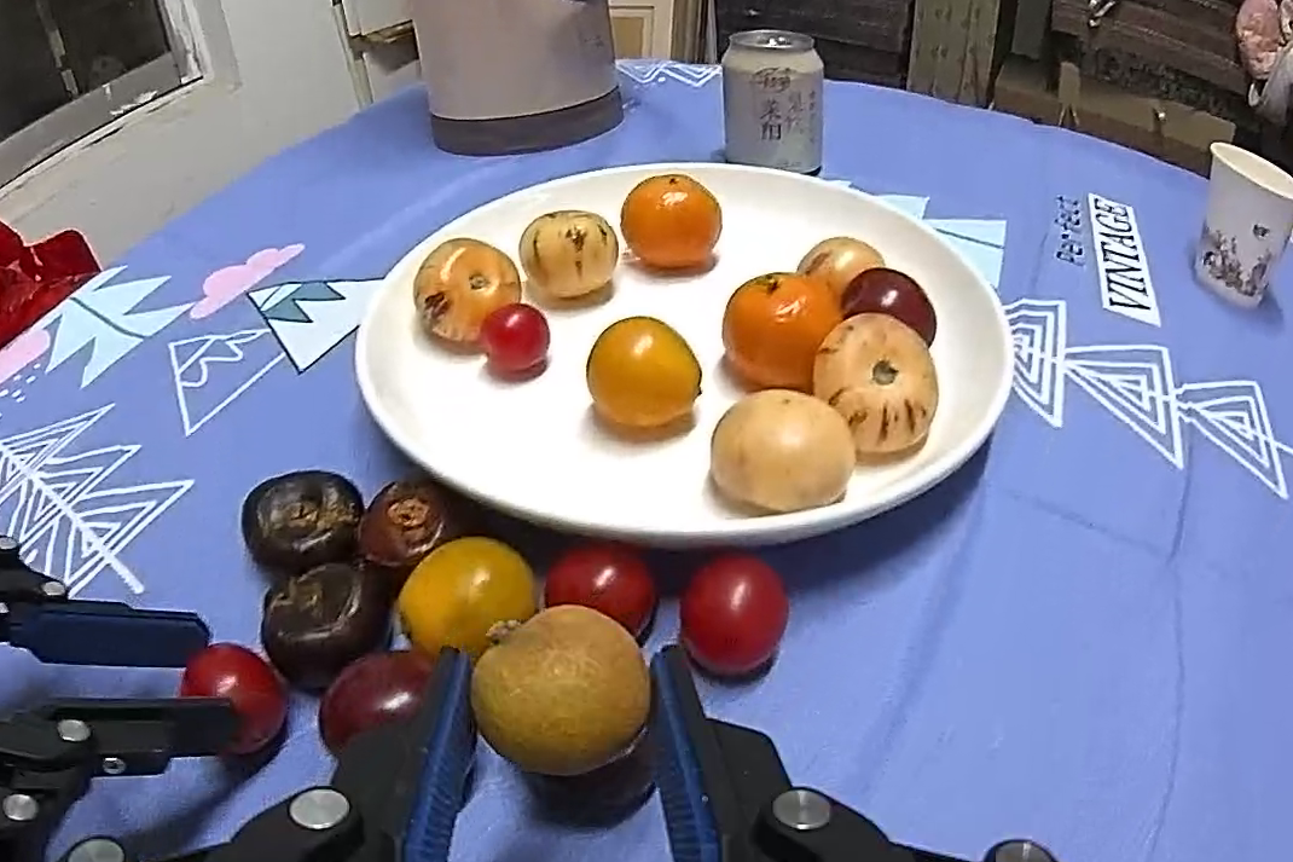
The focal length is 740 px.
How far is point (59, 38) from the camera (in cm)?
100.4
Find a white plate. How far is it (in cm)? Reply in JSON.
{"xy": [968, 369], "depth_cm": 24.6}
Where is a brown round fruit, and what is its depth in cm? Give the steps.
Location: (563, 704)
Opposite edges: (480, 731), (642, 656)
Size in the image = sqrt((642 - 480)^2 + (731 - 656)^2) = 179 px
Actual size: about 2.9 cm
Distance = focal length * actual size / size in the image = 740 * 2.9 / 179 = 12.0 cm
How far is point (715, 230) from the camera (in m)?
0.32
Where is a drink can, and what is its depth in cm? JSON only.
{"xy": [771, 99], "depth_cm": 39.4}
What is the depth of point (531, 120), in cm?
50.3
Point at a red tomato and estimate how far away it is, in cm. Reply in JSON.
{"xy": [237, 689], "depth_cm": 18.4}
